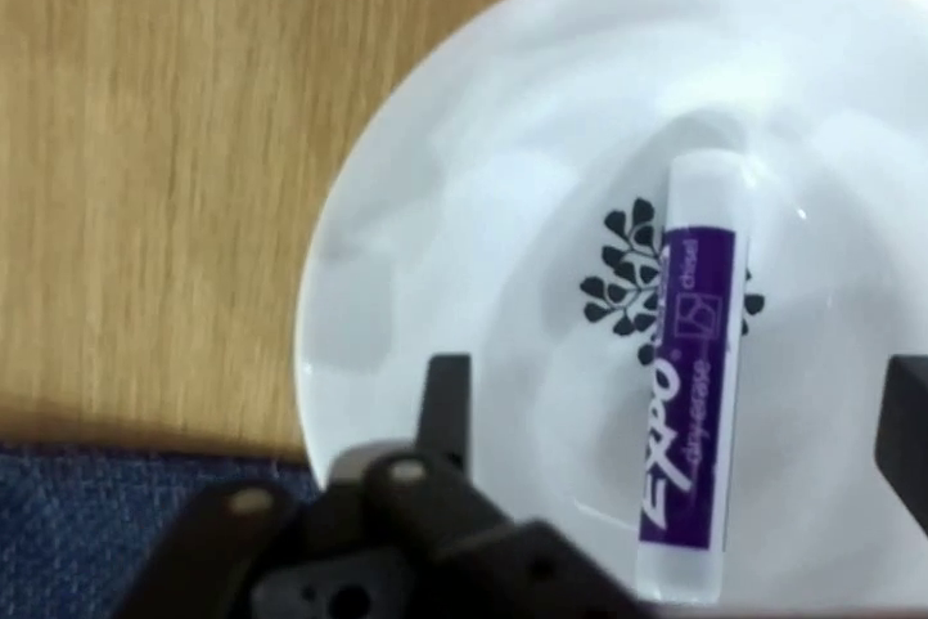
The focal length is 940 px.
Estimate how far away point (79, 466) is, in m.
0.235
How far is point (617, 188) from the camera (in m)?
0.205
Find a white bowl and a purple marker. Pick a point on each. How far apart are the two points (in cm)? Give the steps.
White bowl: pixel (776, 49), depth: about 16.9 cm
Purple marker: pixel (684, 461), depth: about 16.8 cm
Gap in the image plane: about 7.5 cm
Depth gap = 16.9 - 16.8 = 0.1 cm
Distance = sqrt(gap in the image plane^2 + depth gap^2) = sqrt(7.5^2 + 0.1^2) = 7.5 cm
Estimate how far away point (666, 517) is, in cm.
17.0
